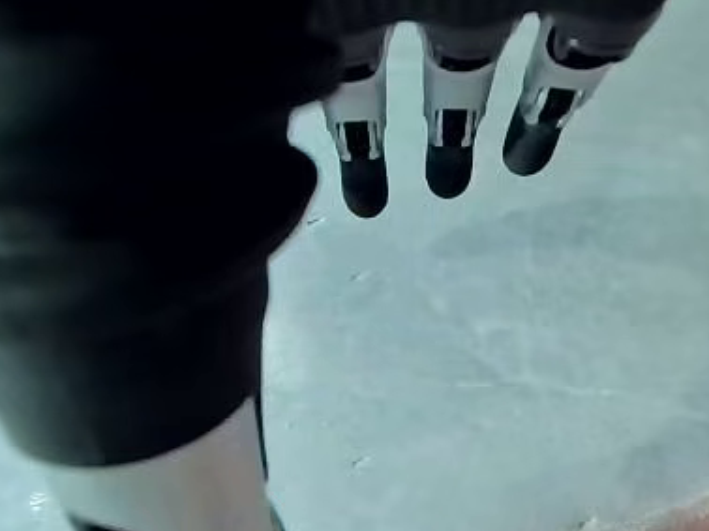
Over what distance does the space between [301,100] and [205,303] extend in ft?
0.075

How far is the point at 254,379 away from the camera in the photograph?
69 mm

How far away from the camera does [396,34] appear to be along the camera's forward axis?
0.895 ft

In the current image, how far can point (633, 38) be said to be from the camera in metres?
0.111

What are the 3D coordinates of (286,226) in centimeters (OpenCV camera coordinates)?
(-0.7, -0.4, 6.3)

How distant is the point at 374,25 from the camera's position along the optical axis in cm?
7.6

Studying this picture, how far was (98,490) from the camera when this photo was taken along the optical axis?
6.3 cm

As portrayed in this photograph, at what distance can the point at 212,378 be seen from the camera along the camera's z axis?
6.2 centimetres

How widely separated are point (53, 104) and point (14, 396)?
3.1 centimetres

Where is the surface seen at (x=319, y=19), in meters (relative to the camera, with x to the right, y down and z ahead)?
(-0.004, -0.026, 0.064)

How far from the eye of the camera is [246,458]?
0.071 meters

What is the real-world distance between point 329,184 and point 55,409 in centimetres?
20.1

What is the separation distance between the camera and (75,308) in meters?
0.053

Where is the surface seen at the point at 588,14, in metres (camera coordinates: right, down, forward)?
(0.034, -0.037, 0.086)

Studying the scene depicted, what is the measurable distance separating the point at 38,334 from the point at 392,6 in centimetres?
5.5

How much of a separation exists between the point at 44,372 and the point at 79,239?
0.015 metres

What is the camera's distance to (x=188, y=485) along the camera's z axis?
6.5cm

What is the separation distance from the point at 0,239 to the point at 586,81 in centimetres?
12.4
